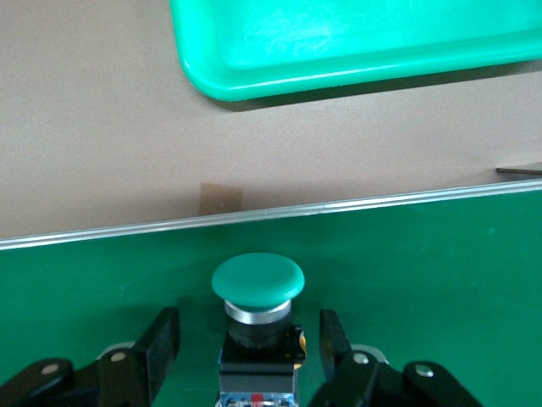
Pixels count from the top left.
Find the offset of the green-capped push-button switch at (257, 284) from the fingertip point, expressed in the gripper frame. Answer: Right by 0.4 centimetres, up by 3.2 centimetres and back by 2.9 centimetres.
